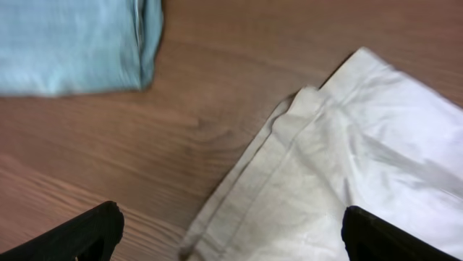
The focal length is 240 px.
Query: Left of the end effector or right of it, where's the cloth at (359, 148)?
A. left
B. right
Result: B
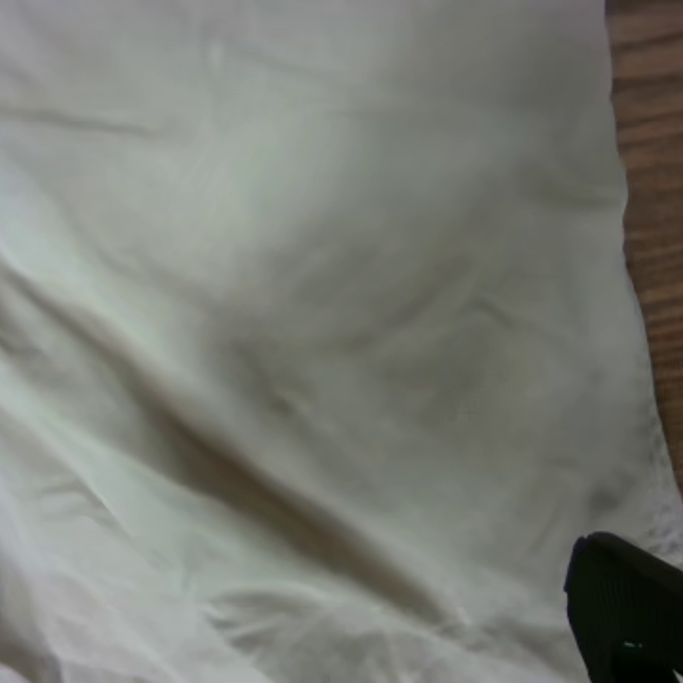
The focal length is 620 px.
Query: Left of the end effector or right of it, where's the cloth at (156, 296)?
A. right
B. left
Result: B
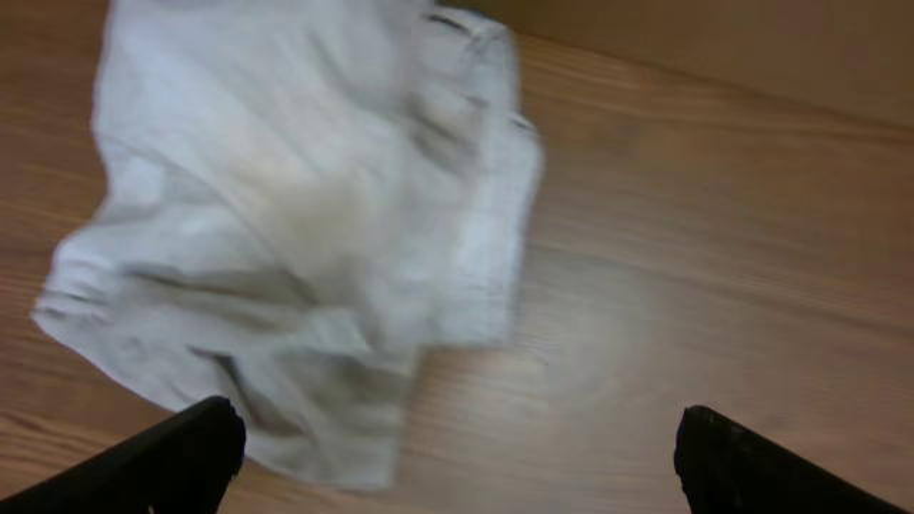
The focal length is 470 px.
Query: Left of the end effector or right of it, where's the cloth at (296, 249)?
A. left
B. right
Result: A
